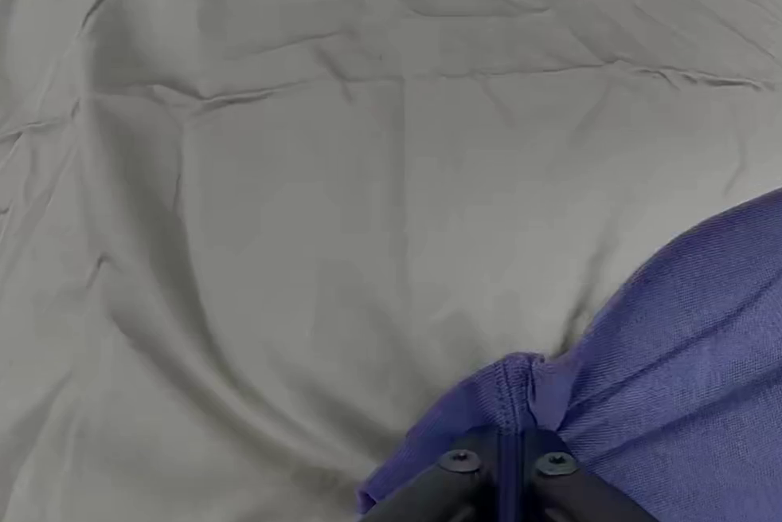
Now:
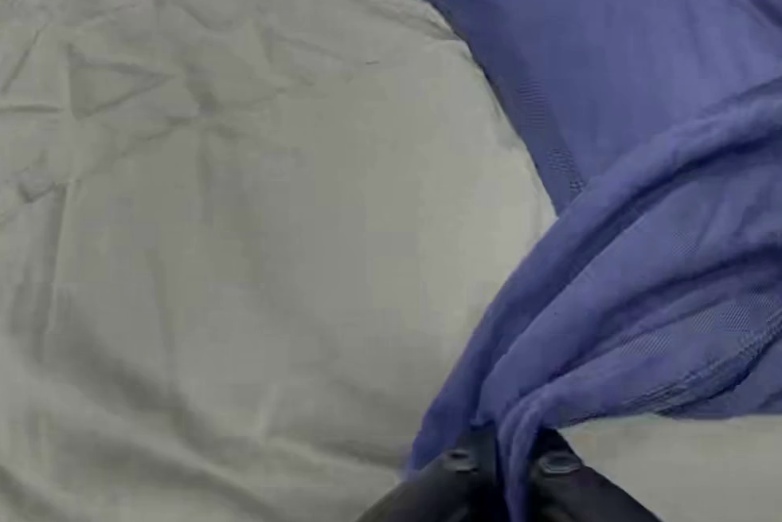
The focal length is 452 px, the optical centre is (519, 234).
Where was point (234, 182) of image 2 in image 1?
[638, 151]
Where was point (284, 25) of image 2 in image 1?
[637, 14]
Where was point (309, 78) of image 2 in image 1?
[681, 77]
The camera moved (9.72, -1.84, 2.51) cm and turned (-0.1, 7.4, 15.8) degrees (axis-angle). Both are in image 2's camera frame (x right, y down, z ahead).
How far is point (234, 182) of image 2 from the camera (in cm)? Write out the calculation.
In image 1: (638, 151)
Lens distortion: too large to triangulate
Estimated depth ≈ 11.9 cm
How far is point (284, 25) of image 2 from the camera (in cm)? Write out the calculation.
In image 1: (637, 14)
Lens distortion: too large to triangulate
Estimated depth ≈ 15.8 cm
